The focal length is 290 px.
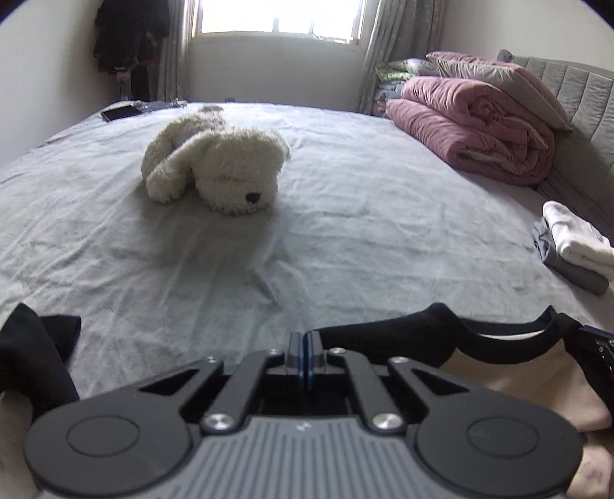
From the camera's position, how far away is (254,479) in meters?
0.043

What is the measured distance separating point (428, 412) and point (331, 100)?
95.96 inches

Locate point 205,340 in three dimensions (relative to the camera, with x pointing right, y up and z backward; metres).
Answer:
(-0.078, -0.056, -0.215)

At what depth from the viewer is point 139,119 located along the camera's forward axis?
2.887ft

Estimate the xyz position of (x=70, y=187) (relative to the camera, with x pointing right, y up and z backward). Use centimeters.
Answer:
(-44.7, 15.9, -39.8)

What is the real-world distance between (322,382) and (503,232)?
0.530 metres

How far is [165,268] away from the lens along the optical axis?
271 millimetres

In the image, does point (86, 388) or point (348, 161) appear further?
point (348, 161)

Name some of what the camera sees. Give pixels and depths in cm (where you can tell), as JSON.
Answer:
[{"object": "white plush dog", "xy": [218, 172], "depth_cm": 34.2}, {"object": "dark phone", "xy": [121, 112], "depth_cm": 99.0}, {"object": "padded headboard", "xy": [576, 96]}, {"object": "grey bed", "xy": [345, 238], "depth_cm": 35.4}]

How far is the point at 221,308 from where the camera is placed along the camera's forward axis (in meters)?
0.243

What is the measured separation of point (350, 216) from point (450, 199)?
0.899ft

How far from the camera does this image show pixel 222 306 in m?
0.245

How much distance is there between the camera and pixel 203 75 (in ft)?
6.105

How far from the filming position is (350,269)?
1.011 feet

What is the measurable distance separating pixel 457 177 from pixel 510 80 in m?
0.423

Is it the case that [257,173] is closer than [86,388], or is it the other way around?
[86,388]

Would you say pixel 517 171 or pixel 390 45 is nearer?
pixel 517 171

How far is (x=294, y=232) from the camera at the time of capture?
35.0cm
